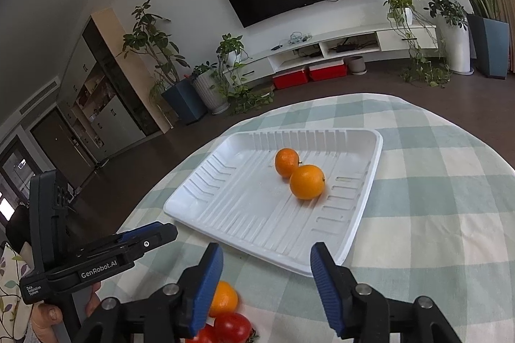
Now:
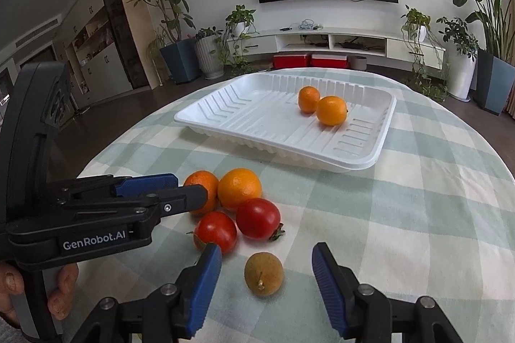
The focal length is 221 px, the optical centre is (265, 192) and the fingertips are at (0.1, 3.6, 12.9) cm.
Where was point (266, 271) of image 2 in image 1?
out of view
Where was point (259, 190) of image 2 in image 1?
[233, 300]
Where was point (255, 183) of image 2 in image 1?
[230, 294]
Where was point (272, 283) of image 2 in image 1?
out of view
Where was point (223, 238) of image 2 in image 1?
out of view
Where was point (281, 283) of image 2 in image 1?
out of view
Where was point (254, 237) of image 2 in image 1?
out of view
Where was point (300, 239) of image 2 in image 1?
out of view
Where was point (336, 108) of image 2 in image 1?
[310, 181]
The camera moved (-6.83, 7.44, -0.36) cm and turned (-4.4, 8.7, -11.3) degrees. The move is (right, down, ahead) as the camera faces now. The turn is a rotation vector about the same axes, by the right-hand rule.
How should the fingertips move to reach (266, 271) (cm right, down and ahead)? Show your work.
In image 1: out of view, so can't triangulate
Depth ≈ 12.5 cm
Right of the camera ≈ 0.1 cm
Down from the camera ≈ 4.7 cm
Offset = (right, down, depth) − fingertips = (0.1, 4.7, 12.5) − (0.1, 3.6, 12.9) = (0.0, 1.1, -0.4) cm
Between the fingers? yes
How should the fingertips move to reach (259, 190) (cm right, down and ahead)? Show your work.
In image 1: (233, 300)
Lens distortion: too large to triangulate
Depth ≈ 17.9 cm
Right of the camera = (x − centre x) × depth / focal length = (259 − 265) × 17.9 / 221 = -0.5 cm
Down from the camera = (y − centre y) × depth / focal length = (190 − 192) × 17.9 / 221 = -0.2 cm
Offset = (right, down, depth) − fingertips = (-0.5, -0.2, 17.9) − (0.1, 3.6, 12.9) = (-0.6, -3.8, 5.0) cm
Between the fingers? no
